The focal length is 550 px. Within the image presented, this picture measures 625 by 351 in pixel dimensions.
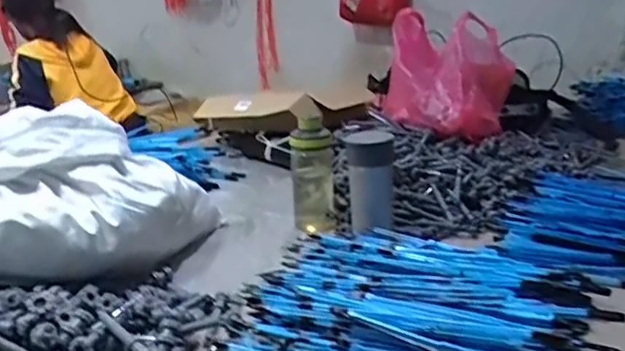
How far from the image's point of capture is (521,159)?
3.196 feet

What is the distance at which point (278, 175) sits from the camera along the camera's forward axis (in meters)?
1.230

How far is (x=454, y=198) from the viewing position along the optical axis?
0.909m

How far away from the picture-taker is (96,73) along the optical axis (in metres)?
1.969

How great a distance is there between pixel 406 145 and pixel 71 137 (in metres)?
0.568

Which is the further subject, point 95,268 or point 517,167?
point 517,167

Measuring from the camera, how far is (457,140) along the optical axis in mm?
1015

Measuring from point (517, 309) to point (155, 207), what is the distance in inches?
18.08

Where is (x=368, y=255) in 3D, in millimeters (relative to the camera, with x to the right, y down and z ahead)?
(71, 101, 701)

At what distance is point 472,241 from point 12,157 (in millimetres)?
642

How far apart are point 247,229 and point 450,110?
436 millimetres

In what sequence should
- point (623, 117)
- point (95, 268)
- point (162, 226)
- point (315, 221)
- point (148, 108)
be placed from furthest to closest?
point (148, 108)
point (623, 117)
point (315, 221)
point (162, 226)
point (95, 268)

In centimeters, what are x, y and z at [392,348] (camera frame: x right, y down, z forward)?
(7.7, 16.8, 53.9)

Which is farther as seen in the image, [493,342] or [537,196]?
[537,196]

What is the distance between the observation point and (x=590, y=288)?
63.8cm

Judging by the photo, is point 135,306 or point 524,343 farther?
point 135,306

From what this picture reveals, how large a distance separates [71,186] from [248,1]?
1.493 metres

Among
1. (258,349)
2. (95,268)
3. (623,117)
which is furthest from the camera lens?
(623,117)

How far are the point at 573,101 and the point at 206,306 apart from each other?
1.002 m

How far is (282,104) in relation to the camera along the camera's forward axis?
1.222 m

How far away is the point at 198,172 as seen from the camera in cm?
111.2

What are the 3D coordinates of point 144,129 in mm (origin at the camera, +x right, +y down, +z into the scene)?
(-627, -170, 2071)

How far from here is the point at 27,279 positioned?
0.623 metres
